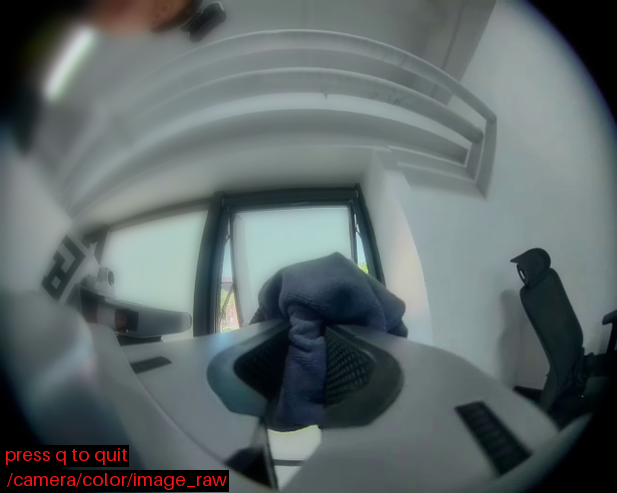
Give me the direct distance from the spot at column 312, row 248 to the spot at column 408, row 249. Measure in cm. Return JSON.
{"result_cm": 57.4}
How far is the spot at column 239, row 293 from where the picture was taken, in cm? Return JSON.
{"result_cm": 88.6}
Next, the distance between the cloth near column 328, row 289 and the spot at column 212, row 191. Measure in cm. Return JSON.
{"result_cm": 104.6}
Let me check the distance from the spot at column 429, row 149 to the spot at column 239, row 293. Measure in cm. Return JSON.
{"result_cm": 172.3}
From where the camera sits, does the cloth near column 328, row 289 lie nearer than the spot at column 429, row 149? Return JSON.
{"result": true}
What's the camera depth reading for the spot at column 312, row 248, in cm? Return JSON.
{"result_cm": 94.0}
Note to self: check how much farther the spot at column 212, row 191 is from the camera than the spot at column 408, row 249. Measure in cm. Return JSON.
{"result_cm": 31.3}
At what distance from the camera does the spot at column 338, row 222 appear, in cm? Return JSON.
{"result_cm": 96.1}
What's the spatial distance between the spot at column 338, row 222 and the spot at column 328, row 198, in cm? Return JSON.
{"result_cm": 19.4}
